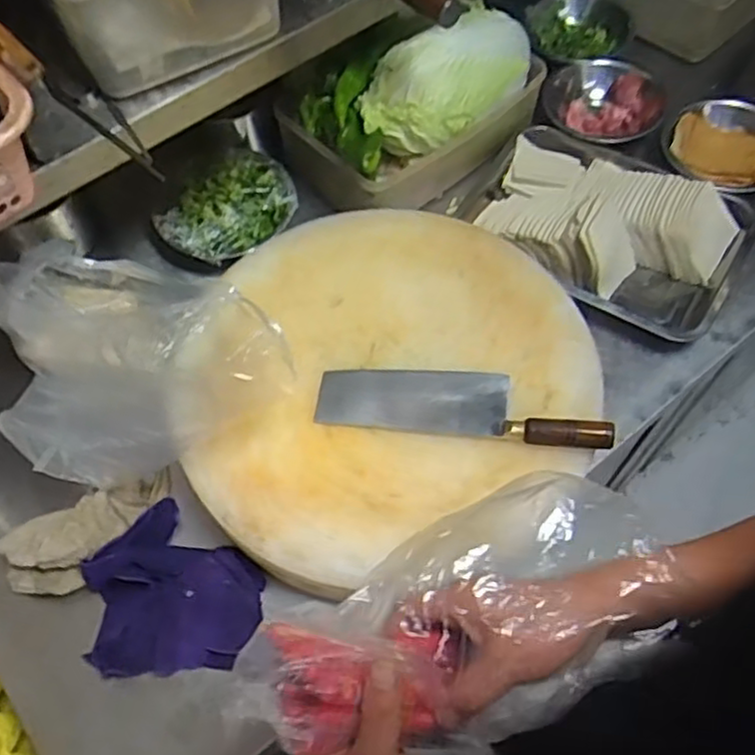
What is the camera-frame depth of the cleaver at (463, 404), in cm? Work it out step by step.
Edges: (318, 395), (613, 423)
Physical size across the view ≈ 31.0 cm
Size in the image = √((613 - 318)² + (423 - 395)²) = 296 px
Focal length ≈ 720 px
Distance from the camera = focal length · physical size / size in the image = 720 · 31.0 / 296 = 75.4 cm
